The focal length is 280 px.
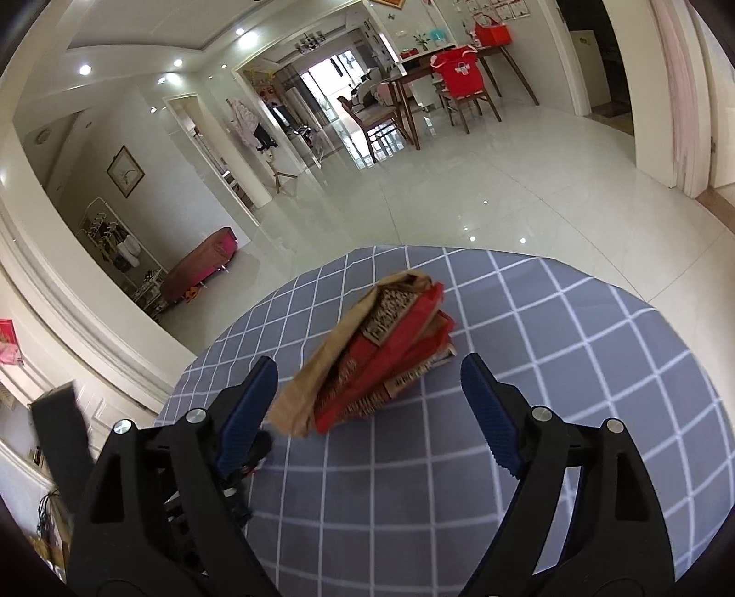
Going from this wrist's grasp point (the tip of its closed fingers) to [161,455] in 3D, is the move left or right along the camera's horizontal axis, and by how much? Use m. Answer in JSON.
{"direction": "left", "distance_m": 0.060}

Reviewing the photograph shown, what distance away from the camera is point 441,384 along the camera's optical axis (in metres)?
0.15

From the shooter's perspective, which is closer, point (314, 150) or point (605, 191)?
point (605, 191)

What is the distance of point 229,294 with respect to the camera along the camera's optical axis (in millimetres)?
2315

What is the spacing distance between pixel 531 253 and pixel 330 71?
4.75 metres

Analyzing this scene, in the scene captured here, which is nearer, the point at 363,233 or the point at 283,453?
the point at 283,453

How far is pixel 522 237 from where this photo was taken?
3.731 ft

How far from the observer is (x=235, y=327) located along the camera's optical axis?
0.33 metres

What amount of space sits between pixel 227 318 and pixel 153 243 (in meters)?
1.82

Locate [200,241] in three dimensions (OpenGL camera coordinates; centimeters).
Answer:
(-193.6, 48.1, -281.5)

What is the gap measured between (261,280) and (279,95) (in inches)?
152.23

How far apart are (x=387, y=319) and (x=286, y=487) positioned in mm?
135

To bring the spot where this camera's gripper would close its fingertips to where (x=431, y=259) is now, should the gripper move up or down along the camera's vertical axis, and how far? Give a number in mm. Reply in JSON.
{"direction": "up", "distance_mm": 56}

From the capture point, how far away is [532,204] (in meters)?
1.24

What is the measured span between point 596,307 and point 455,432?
0.11 m

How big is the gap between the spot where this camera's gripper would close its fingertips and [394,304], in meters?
0.03

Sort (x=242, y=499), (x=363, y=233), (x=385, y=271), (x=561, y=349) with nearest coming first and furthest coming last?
(x=561, y=349), (x=242, y=499), (x=385, y=271), (x=363, y=233)

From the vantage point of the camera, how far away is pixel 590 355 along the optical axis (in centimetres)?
11.5

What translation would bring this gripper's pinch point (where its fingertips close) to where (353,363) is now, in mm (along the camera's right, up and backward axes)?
(-9, -2, -5)

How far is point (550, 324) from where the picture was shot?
0.14 metres

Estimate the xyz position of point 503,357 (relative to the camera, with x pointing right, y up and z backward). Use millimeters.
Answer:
(76, -42, -146)

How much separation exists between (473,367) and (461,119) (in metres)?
2.75

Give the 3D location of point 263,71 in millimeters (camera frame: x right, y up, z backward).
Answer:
(-1819, 3623, -3606)

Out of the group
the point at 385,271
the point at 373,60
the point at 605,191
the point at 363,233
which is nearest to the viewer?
the point at 385,271

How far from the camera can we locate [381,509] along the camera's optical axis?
0.12m

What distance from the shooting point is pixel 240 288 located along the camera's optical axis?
2.27 m

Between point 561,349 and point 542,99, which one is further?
point 542,99
